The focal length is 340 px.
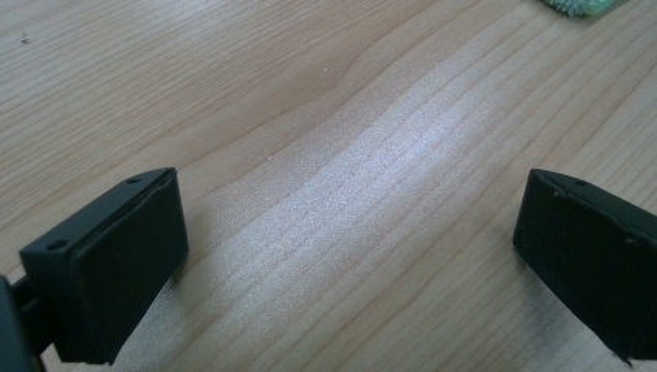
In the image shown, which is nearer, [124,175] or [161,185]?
[161,185]

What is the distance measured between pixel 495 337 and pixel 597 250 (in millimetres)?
36

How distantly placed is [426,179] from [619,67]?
0.290 feet

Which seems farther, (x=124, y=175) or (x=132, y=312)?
(x=124, y=175)

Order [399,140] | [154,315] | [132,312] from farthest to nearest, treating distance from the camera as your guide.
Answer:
[399,140]
[154,315]
[132,312]

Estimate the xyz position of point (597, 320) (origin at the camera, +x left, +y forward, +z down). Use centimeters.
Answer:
(-5.3, 6.6, 2.6)

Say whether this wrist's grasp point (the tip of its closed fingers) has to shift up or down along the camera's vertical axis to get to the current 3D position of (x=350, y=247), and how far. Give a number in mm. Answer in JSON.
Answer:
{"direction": "down", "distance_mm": 22}

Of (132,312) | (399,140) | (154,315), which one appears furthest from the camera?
(399,140)

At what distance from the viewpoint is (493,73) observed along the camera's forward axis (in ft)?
0.40

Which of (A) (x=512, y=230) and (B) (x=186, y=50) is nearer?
(A) (x=512, y=230)

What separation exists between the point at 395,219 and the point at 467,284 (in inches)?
1.03

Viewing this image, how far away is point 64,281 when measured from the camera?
2.07 inches

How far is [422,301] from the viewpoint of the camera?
9.1 cm

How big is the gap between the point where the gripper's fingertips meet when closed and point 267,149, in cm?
2.5

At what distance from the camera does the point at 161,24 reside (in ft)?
0.42

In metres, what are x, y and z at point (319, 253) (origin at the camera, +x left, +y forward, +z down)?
(0.002, 0.096, 0.019)

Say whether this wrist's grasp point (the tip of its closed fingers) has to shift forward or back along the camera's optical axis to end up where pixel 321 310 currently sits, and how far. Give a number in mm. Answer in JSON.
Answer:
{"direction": "back", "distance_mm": 18}

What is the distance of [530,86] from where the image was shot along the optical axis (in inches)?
4.68

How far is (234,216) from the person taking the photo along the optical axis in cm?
10.0

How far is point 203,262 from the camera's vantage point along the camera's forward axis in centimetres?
9.4

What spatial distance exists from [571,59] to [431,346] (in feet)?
0.38

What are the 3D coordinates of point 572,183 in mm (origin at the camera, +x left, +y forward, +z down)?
(-54, 74, -1)

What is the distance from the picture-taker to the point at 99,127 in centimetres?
11.1

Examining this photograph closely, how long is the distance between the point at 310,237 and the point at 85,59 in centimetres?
10.6

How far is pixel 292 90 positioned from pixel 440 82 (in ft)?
0.17

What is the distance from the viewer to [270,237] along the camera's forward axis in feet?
0.32

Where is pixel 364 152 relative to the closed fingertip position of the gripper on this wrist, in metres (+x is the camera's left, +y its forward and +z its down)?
(-0.007, 0.000, -0.006)
